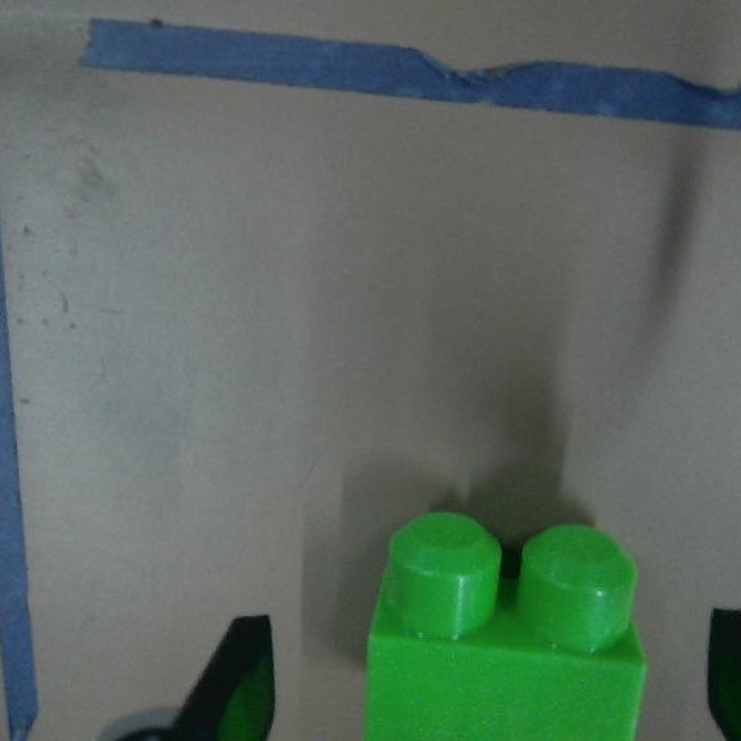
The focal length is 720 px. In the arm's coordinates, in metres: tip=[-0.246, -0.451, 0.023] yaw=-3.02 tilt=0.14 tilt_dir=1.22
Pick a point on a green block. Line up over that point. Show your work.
Green block: pixel (480, 656)
Going straight down, the gripper lands at: (486, 623)
Gap right in the image: about -0.002 m
Gap up in the image: about -0.006 m
Image right, in the arm's axes = (cos(yaw), sin(yaw)) = (cos(-3.02), sin(-3.02)) = (-0.993, -0.121)
Image up, in the arm's axes = (-sin(yaw), cos(yaw)) = (0.121, -0.993)
Move = gap right * image right + gap up * image up = -0.002 * (-0.993, -0.121) + (-0.006) * (0.121, -0.993) = (0.001, 0.006) m
New position = tip + move = (-0.246, -0.451) + (0.001, 0.006) = (-0.245, -0.445) m
Distance to move = sqrt(0.001^2 + 0.006^2) = 0.006 m
Lined up already (within 0.02 m)? 0.006 < 0.02, so yes
